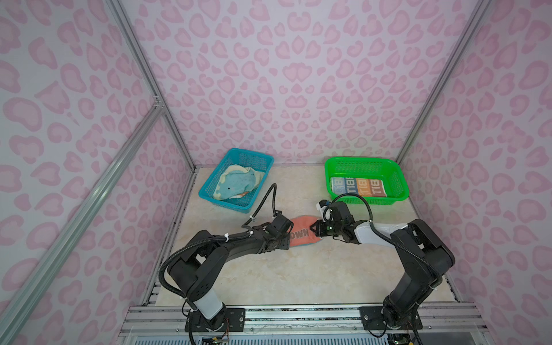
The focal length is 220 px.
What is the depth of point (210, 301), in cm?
57.5
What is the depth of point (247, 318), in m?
0.76
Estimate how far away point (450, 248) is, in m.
0.89
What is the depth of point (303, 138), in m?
1.13
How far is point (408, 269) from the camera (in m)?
0.50
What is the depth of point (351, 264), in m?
0.88
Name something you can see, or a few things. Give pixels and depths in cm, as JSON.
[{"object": "teal yellow hippo towel", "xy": [238, 180], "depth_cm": 109.4}, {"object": "teal plastic basket", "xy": [263, 163], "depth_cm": 115.6}, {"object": "left diagonal aluminium strut", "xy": [89, 208], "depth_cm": 58.3}, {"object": "aluminium base rail", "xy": [292, 326], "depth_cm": 73.8}]
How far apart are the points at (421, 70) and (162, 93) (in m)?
1.09
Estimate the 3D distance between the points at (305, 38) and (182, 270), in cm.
85.4
